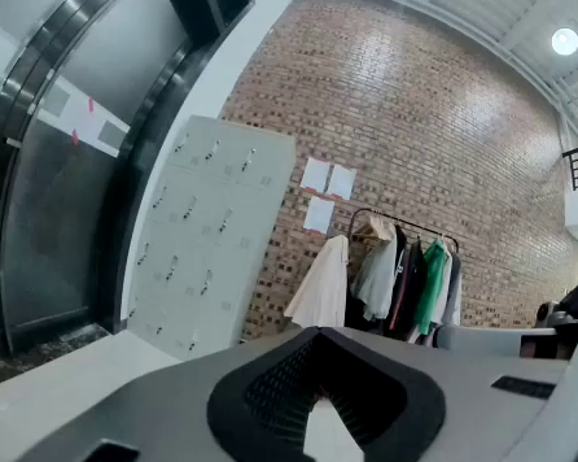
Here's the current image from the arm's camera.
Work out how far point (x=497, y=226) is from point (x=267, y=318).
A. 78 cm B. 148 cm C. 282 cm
C
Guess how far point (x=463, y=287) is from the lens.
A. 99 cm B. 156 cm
B
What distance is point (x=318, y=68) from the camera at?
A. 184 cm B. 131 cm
A
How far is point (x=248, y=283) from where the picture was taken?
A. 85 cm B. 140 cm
B
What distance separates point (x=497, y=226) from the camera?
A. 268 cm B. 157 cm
B
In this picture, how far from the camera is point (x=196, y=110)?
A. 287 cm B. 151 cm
B
